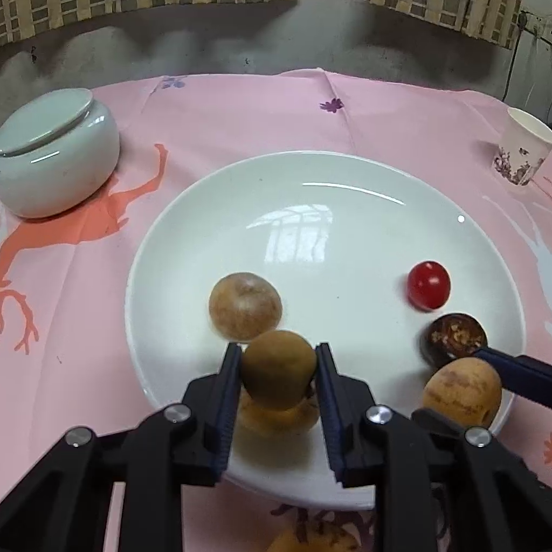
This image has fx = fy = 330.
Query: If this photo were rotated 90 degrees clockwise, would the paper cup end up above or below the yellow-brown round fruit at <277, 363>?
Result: below
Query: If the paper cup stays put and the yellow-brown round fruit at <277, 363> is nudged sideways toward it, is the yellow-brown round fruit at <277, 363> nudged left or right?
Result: right
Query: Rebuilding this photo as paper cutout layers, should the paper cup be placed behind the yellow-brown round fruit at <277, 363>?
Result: yes
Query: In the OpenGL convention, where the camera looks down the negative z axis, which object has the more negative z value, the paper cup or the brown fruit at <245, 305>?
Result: the paper cup
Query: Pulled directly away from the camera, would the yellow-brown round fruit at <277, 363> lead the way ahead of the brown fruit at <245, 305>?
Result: no
